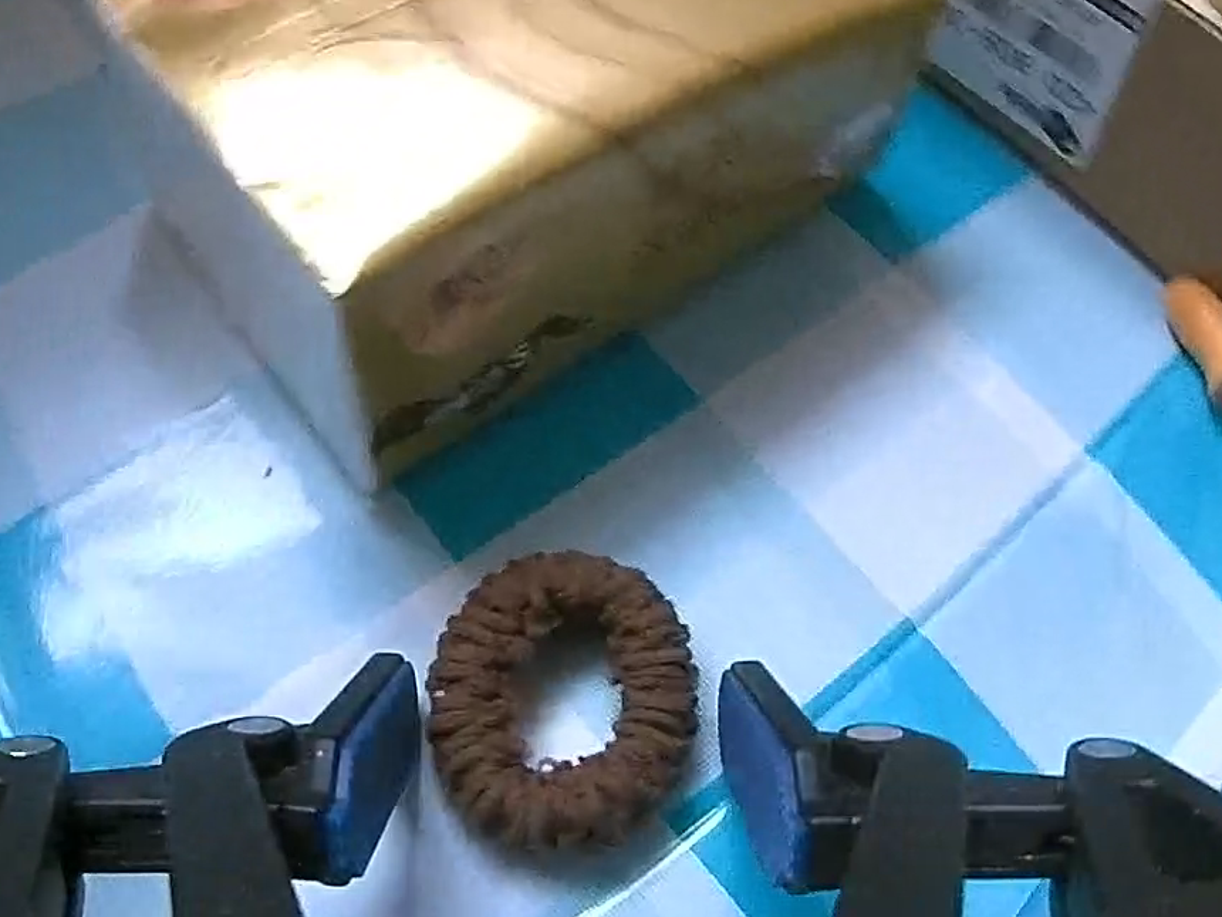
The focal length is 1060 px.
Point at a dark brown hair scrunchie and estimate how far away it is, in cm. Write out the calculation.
Pixel: (563, 802)
Endpoints: (562, 552), (562, 848)
Apparent size = 848 - 552 = 296 px
Actual size ≈ 4.4 cm
Depth = focal length * actual size / apparent size = 1060 * 4.4 / 296 = 15.8 cm
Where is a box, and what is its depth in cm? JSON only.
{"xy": [452, 115], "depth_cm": 15.1}
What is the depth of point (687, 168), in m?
0.169
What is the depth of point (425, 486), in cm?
18.8
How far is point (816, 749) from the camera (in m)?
0.106
